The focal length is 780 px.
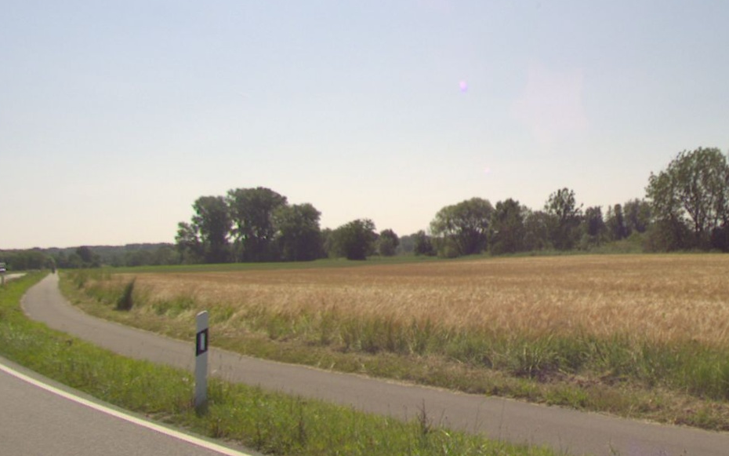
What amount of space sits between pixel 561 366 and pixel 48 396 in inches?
260

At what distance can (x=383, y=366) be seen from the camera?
1255 centimetres

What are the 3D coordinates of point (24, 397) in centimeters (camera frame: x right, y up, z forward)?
(-406, -203, 1040)

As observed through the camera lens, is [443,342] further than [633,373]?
Yes

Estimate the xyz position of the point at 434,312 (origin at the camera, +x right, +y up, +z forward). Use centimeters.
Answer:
(148, -172, 1624)

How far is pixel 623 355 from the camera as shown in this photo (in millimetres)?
10097

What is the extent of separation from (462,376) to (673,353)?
303cm

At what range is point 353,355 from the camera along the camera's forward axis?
1409 centimetres

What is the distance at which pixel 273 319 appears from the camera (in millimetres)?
17526

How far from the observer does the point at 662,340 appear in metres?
9.92

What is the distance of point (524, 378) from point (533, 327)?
245 centimetres

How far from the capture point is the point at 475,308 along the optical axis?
16.9 metres

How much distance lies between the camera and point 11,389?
1125 centimetres

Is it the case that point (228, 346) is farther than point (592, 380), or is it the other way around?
point (228, 346)

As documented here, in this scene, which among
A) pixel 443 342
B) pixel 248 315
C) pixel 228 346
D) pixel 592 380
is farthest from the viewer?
pixel 248 315

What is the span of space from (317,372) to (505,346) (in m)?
3.24

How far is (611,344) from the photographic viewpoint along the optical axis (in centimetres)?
1061

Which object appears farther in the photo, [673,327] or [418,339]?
[418,339]

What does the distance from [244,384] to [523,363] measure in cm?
422

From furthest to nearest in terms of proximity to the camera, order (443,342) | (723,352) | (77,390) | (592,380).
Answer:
(443,342) → (77,390) → (592,380) → (723,352)

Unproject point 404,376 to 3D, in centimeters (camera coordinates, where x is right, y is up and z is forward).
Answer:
(63, -218, 1181)

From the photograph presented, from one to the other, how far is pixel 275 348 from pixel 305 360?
169 cm

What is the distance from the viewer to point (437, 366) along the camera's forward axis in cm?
1201
